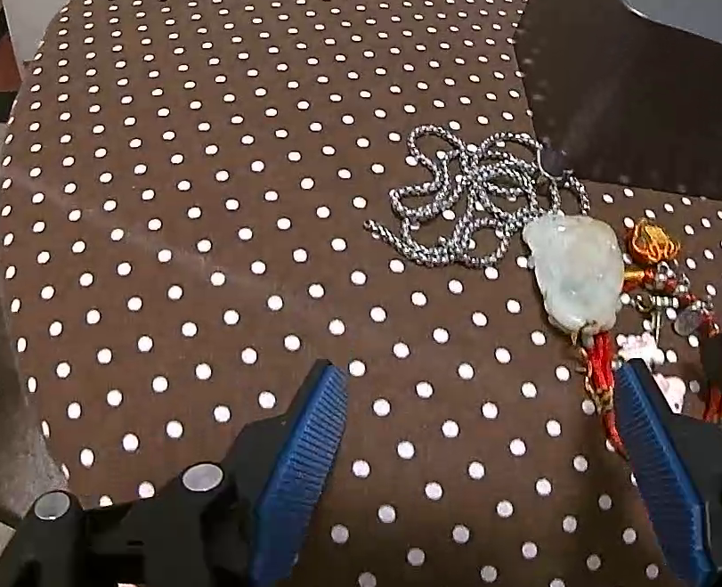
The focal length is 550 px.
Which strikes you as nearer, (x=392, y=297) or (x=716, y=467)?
(x=716, y=467)

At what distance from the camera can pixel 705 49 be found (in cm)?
12.7

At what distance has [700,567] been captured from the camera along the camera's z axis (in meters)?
0.058

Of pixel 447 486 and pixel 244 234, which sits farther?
pixel 244 234

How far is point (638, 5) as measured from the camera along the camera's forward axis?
0.127m

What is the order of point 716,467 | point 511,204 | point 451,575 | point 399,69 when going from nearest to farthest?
point 716,467
point 451,575
point 511,204
point 399,69

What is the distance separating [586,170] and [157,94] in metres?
0.153

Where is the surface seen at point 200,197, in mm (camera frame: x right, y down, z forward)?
(-48, -27, 156)

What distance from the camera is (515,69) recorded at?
211mm

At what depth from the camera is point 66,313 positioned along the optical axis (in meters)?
0.131

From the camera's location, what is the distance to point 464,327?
14.3 cm

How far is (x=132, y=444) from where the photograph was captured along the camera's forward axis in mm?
117

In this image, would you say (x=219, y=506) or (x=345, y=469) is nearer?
(x=219, y=506)

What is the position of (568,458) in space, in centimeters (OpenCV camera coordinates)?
(5.0, 4.2, 12.6)

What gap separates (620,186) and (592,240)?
1.73 inches

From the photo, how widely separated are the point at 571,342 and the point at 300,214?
3.31 inches

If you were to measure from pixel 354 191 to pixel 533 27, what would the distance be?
0.355 ft

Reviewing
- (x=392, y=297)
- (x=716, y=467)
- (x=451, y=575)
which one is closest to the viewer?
(x=716, y=467)

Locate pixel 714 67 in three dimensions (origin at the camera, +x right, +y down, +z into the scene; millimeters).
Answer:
(105, -68, 132)

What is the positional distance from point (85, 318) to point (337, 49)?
13.8 cm

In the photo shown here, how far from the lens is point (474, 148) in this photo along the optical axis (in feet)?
0.591

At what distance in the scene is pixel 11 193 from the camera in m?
0.148

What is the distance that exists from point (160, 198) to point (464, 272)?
0.091 m
